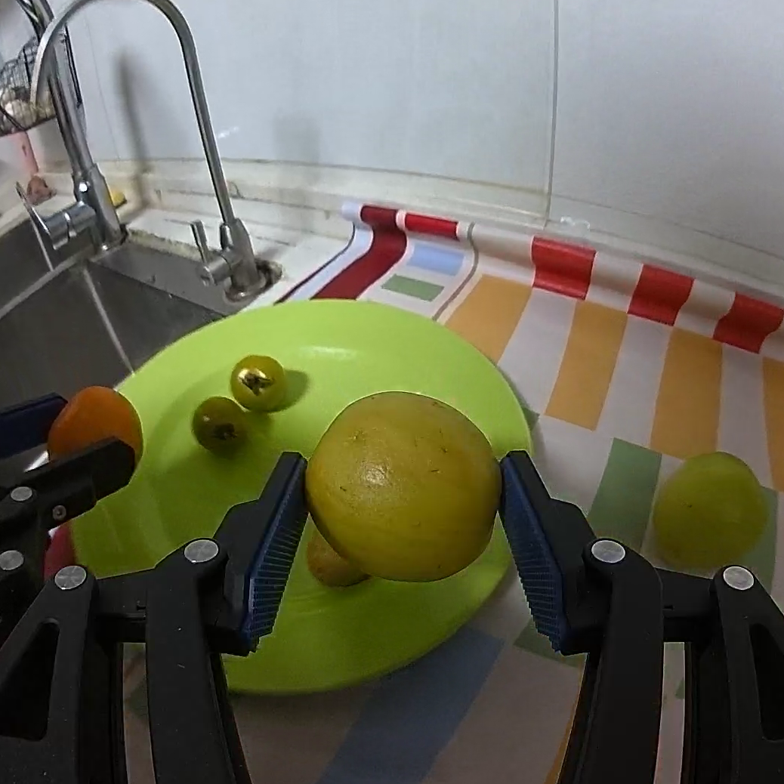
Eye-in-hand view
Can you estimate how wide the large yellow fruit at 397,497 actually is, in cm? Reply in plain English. A grasp on the large yellow fruit at 397,497 requires a jaw opening of about 4.7 centimetres.
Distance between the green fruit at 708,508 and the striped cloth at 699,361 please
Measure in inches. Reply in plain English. The actual distance between the green fruit at 708,508 and the striped cloth at 699,361 is close to 5.5 inches.
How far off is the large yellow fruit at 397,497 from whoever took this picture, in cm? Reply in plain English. The camera is separated from the large yellow fruit at 397,497 by 9.7 centimetres.
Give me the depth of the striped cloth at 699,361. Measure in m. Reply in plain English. Relative to the camera, the striped cloth at 699,361 sits at a depth of 0.248 metres.
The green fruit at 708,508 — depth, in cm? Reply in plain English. The green fruit at 708,508 has a depth from the camera of 13.7 centimetres.
